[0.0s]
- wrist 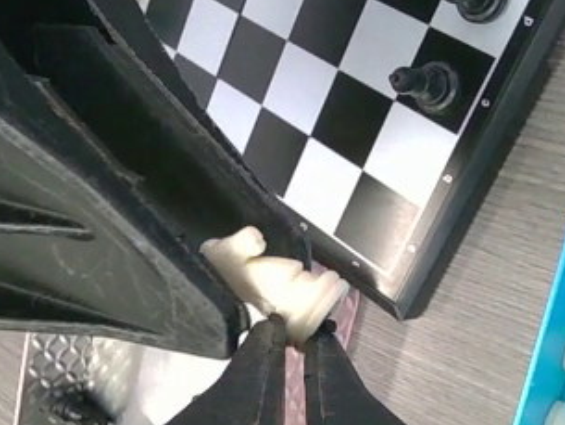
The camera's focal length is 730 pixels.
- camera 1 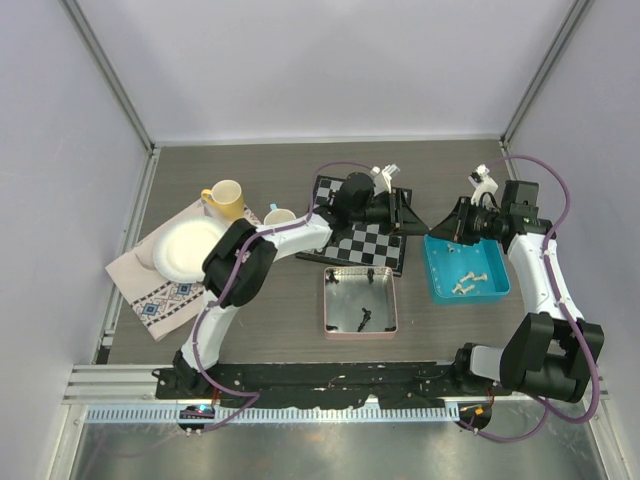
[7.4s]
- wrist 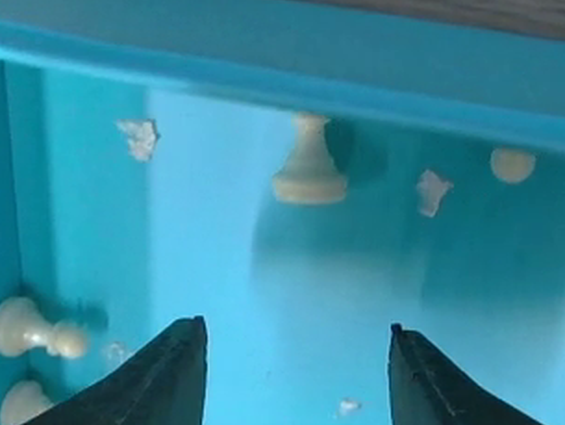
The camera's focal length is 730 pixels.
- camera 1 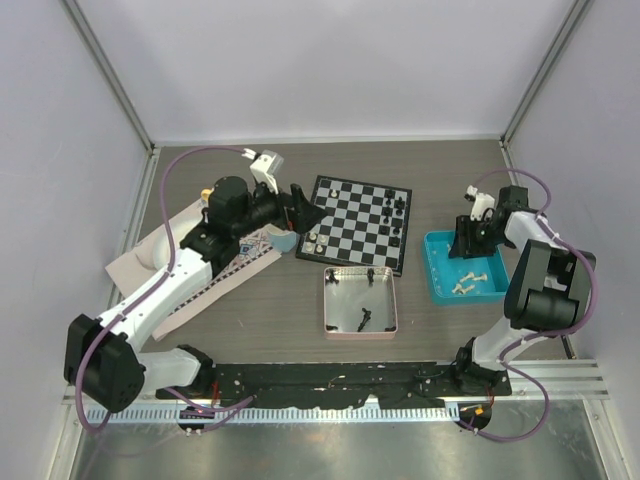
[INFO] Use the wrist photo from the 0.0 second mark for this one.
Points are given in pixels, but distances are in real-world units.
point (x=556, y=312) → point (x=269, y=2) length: 19.2 centimeters
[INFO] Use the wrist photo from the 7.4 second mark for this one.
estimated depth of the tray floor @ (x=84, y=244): 18.5 centimeters
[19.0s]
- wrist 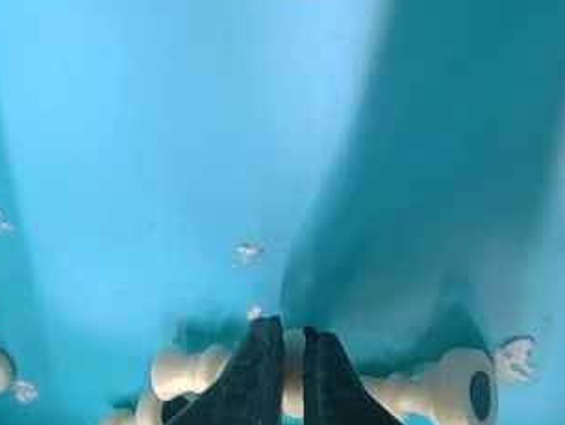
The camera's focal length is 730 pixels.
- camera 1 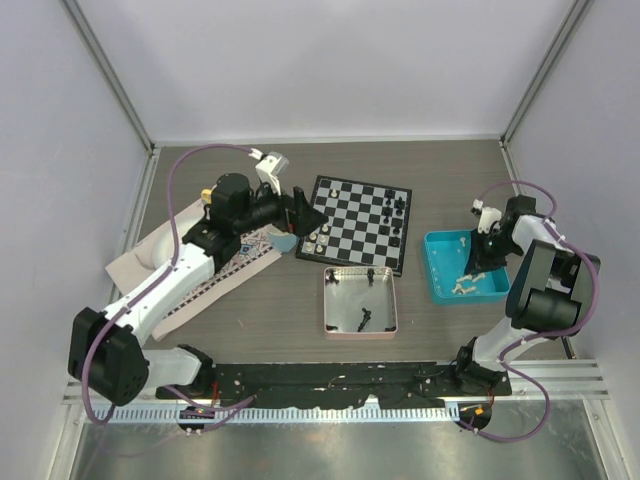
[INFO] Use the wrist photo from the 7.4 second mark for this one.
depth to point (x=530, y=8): 13.5 centimeters
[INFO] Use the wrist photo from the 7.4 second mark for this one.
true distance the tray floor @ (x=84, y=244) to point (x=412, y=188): 8.5 centimeters
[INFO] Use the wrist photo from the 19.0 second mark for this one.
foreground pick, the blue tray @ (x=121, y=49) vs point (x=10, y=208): the blue tray @ (x=121, y=49)
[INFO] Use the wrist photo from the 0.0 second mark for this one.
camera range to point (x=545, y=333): 21.7 centimeters
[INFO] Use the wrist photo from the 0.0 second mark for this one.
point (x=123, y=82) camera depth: 15.6 centimeters
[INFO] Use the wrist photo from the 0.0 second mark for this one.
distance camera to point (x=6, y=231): 14.6 centimeters
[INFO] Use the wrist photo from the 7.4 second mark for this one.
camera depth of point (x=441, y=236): 15.4 centimeters
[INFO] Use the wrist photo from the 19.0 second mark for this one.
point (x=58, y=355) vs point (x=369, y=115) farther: point (x=58, y=355)
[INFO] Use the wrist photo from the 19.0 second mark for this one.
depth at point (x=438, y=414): 14.8 centimeters
